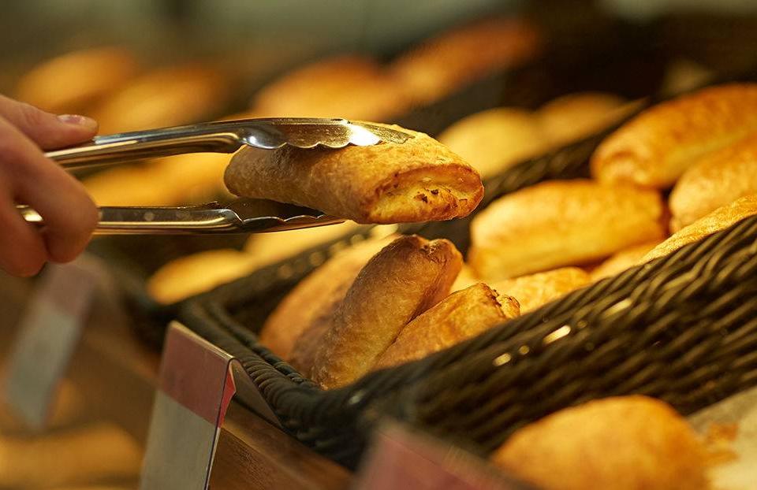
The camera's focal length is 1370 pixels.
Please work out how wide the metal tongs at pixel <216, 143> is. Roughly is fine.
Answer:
roughly 45 millimetres
